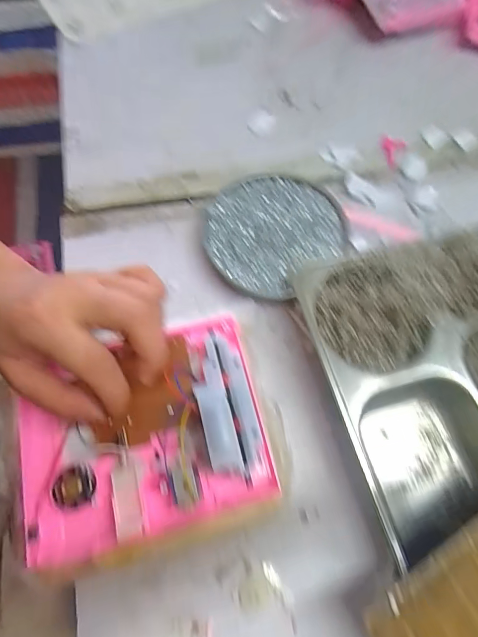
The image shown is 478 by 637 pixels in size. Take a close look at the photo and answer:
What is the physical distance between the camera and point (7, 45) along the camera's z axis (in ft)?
3.089

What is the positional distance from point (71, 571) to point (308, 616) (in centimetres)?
16.3

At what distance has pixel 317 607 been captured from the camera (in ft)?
0.864

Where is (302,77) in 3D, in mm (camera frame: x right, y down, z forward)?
(77, -293, 454)

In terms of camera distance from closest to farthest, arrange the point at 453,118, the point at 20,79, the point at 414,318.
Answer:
the point at 414,318, the point at 453,118, the point at 20,79

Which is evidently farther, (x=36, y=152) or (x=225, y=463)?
(x=36, y=152)

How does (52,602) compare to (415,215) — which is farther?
(415,215)

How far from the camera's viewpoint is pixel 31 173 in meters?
1.269

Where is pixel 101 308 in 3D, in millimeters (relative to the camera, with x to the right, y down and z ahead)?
(-78, -6, 211)

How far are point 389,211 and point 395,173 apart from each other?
0.049 meters

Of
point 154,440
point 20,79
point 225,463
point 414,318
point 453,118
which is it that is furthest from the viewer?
point 20,79

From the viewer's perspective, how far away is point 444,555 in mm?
228

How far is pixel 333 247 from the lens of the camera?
34.2 centimetres

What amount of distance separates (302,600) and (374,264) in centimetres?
26.2

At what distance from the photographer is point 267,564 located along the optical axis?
0.266 meters

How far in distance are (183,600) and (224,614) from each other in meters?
0.030

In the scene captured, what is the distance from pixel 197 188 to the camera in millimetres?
384

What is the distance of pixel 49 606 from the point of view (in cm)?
29.7

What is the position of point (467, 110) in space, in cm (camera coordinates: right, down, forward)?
(29.3, -26.7, 47.9)

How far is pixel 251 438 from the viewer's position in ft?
0.829

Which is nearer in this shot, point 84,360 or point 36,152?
point 84,360

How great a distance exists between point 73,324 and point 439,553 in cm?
25.7

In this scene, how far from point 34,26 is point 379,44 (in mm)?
876
